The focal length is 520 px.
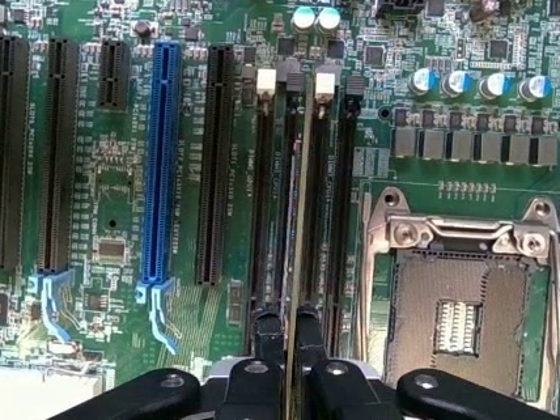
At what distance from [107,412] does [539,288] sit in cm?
17.1

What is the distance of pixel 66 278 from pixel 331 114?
0.12 meters

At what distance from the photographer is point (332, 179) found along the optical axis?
19.8 cm

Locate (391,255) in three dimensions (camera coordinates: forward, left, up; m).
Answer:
(0.201, -0.042, -0.017)

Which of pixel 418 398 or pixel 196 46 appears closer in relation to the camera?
pixel 418 398

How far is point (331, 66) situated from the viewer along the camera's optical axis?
0.19 metres

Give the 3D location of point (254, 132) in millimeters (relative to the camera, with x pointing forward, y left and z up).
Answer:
(197, 10, 30)

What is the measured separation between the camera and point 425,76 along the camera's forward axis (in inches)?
7.41

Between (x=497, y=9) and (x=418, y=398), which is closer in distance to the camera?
(x=418, y=398)

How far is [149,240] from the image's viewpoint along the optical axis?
189mm

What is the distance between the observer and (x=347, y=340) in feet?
0.66

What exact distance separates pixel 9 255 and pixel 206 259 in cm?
7.7

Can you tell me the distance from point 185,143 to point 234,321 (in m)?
0.07

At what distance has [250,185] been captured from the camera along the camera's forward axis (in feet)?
0.65

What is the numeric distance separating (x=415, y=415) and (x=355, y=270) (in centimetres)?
9.8

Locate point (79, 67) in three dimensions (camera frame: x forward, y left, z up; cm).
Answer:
(19.5, 7.9, 5.6)

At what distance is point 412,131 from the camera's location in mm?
193

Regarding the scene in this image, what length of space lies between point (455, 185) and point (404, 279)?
41 millimetres

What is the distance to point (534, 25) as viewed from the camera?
19.6cm

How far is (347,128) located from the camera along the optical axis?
19.3 cm
